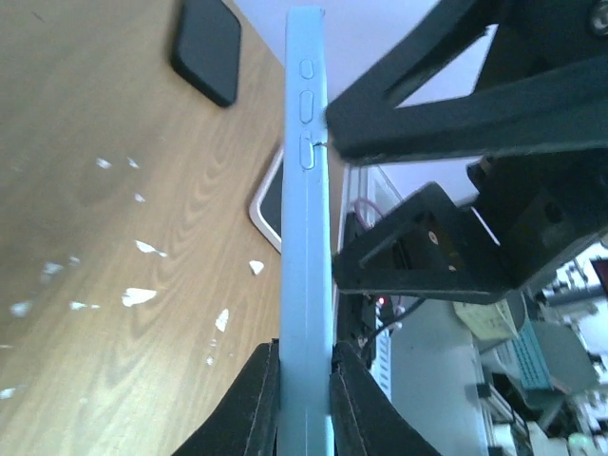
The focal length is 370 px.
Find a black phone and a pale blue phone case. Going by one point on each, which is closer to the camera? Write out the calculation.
Black phone: at (205, 54), depth ≈ 36.5 cm
Pale blue phone case: at (307, 317), depth ≈ 8.6 cm
Compare the depths: 8.6 < 36.5
Closer: pale blue phone case
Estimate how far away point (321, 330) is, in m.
0.09
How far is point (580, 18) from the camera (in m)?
0.09
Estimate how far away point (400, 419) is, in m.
0.06
